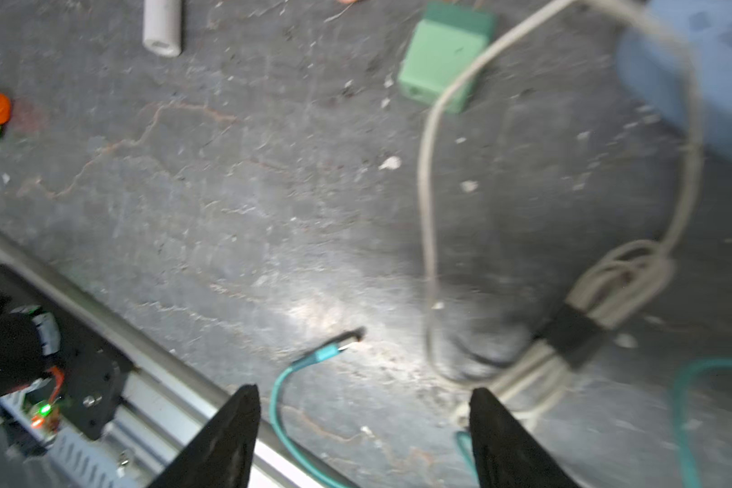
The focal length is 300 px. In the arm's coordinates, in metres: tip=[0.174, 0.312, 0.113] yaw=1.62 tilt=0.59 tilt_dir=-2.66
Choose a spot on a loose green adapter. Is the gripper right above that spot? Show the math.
Loose green adapter: at (442, 58)
Where the gripper would land: (413, 325)
Error right in the picture ≈ 0.020 m
Error up in the picture ≈ 0.141 m
Picture right, in the arm's axes = (cos(yaw), sin(yaw)) = (cos(1.62), sin(1.62)) = (-0.049, 0.999)
Picture up, in the arm's axes = (-sin(yaw), cos(yaw)) = (-0.999, -0.049)
Move = error right × picture right + error up × picture up = 0.020 × (-0.049, 0.999) + 0.141 × (-0.999, -0.049) = (-0.142, 0.013) m
Goal = tip + move = (0.174, 0.312) + (-0.142, 0.013) = (0.032, 0.325) m
Length of the move = √((-0.142)² + 0.013²) = 0.143 m
Lined up (within 0.02 m)? 0.143 ≥ 0.02, so no
